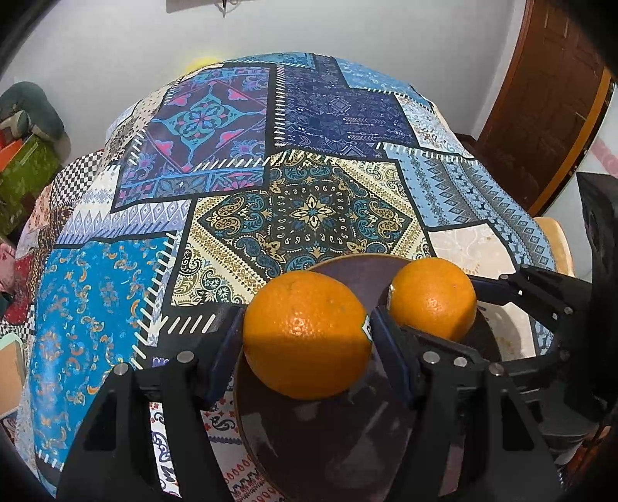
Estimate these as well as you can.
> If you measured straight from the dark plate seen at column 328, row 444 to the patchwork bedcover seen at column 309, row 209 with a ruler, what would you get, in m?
0.186
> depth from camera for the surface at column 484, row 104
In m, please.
1.350
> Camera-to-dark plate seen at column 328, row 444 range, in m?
0.104
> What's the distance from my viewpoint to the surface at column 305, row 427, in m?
0.110
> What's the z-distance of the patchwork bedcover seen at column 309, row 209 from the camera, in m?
0.212
